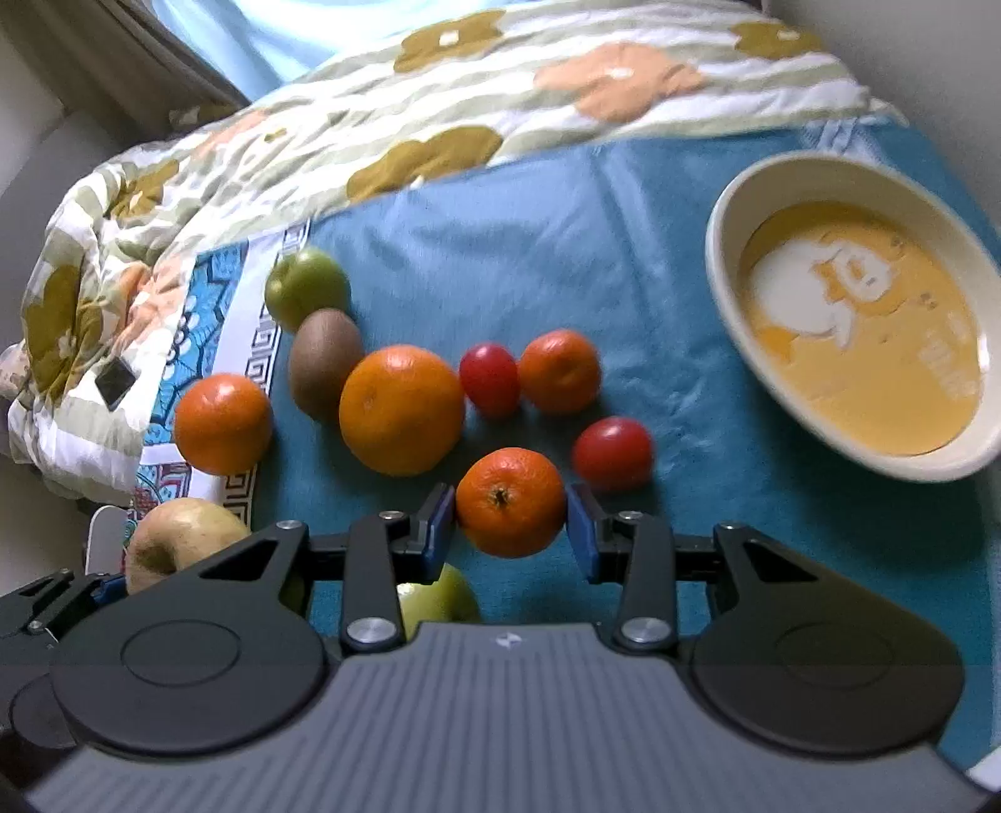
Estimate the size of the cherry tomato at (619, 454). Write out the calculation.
Actual span ≈ 3.4 cm
Endpoints: (572, 454), (653, 454)
Span in pixels = 653 - 572 = 81 px
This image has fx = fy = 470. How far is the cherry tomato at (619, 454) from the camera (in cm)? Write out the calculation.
Distance = focal length × actual span / span in pixels = 470 × 3.4 / 81 = 19.7 cm
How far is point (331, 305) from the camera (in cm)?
25.4
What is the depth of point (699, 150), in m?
0.280
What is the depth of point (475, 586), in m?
0.191
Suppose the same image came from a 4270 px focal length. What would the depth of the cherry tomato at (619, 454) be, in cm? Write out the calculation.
Distance = focal length × actual span / span in pixels = 4270 × 3.4 / 81 = 179.2 cm
